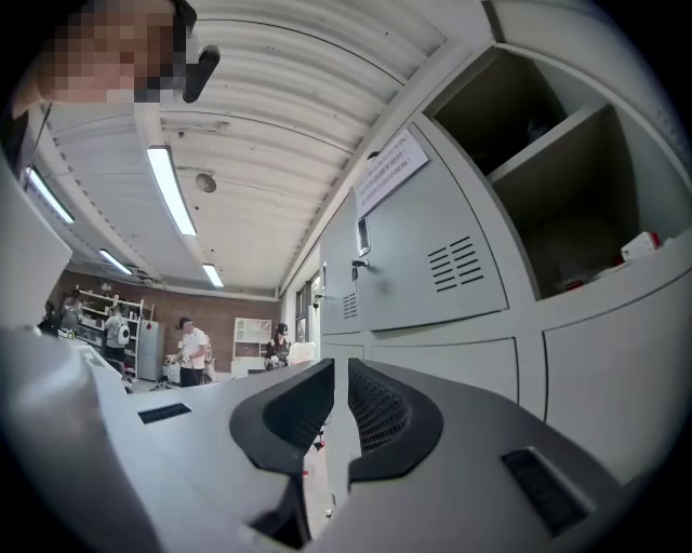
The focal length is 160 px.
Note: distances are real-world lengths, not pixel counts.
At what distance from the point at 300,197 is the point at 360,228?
166.2cm

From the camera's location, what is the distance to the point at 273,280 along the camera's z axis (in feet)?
13.430

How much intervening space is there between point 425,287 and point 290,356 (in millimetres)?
1862

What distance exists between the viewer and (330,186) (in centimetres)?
165.0

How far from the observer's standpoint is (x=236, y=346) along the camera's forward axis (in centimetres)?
376.5

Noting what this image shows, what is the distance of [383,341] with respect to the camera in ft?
1.005

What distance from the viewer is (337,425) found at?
0.401 meters

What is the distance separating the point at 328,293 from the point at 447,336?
440mm

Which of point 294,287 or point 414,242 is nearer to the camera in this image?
point 414,242

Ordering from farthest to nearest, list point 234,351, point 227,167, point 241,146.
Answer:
point 234,351 > point 227,167 > point 241,146

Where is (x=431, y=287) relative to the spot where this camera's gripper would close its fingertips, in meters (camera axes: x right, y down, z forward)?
(0.138, -0.037, 0.119)

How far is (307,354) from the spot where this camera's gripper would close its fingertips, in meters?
1.831

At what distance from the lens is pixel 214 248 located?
8.240 feet

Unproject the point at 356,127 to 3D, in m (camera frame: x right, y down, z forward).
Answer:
(0.105, -1.237, 1.075)

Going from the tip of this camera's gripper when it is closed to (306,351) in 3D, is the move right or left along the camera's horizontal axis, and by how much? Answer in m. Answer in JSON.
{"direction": "left", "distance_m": 0.408}

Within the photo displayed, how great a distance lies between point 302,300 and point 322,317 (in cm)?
323.7

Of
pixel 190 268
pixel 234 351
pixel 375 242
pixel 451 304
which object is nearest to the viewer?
pixel 451 304

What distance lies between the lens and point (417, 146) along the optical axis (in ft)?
0.876

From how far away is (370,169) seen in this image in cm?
40.2

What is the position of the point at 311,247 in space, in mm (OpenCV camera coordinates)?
(-494, -454, 2499)

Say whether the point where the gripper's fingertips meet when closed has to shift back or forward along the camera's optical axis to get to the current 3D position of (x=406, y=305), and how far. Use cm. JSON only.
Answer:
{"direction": "forward", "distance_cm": 15.6}

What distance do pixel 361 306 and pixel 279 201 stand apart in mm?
1886

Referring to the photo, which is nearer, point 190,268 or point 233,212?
point 233,212

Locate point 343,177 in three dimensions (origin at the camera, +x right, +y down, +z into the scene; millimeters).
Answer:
(-3, -967, 1446)

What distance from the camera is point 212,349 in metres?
3.488

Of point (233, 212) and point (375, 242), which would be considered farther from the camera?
point (233, 212)

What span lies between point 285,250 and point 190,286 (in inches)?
127.25
